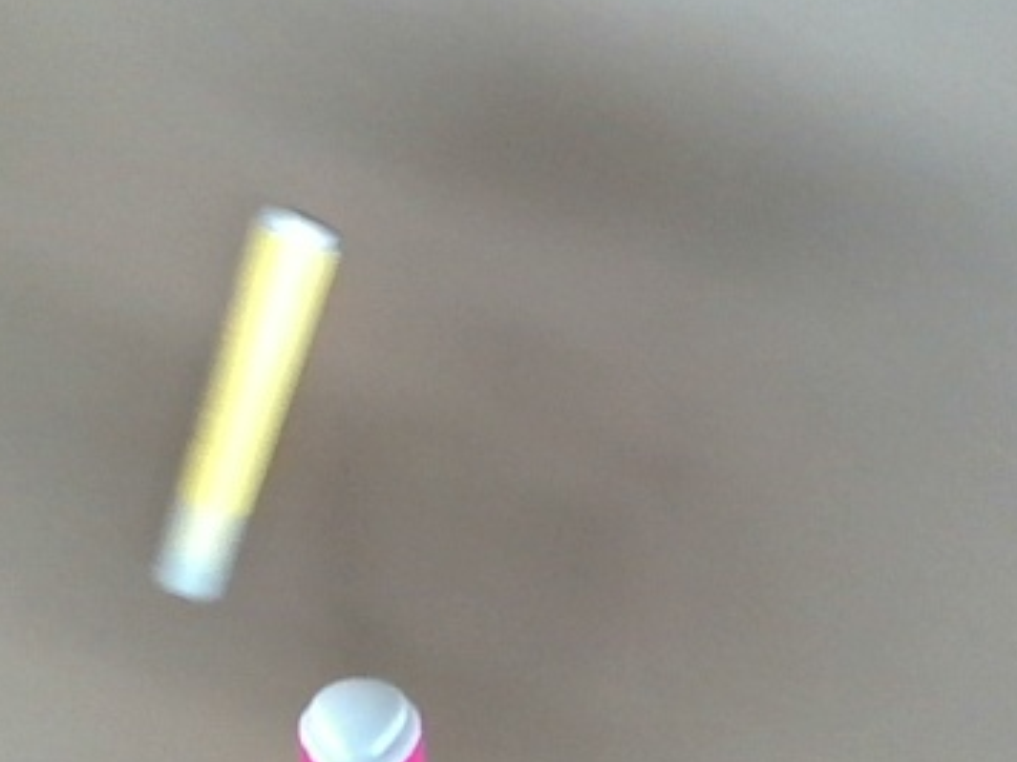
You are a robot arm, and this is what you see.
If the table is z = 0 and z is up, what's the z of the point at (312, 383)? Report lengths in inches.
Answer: The point at (312, 383) is 0.0 inches above the table.
